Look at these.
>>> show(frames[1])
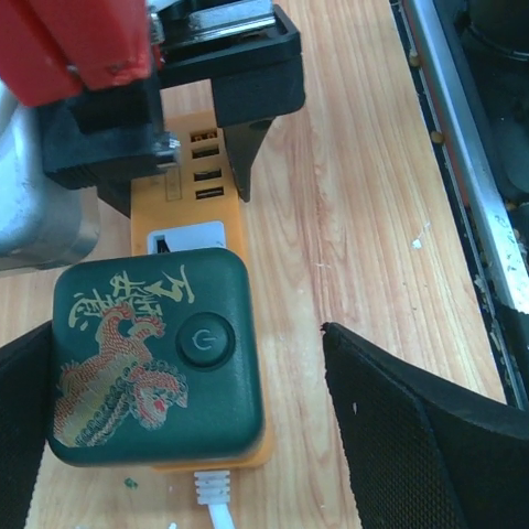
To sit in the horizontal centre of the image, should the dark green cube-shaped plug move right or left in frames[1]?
Right.
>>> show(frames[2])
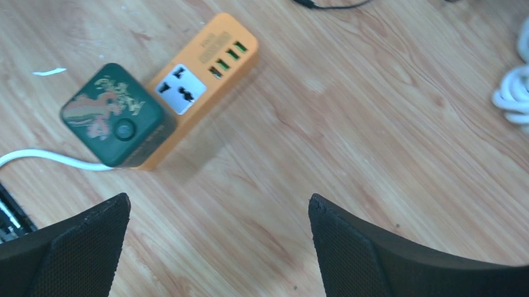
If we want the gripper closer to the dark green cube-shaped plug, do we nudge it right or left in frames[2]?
Left.
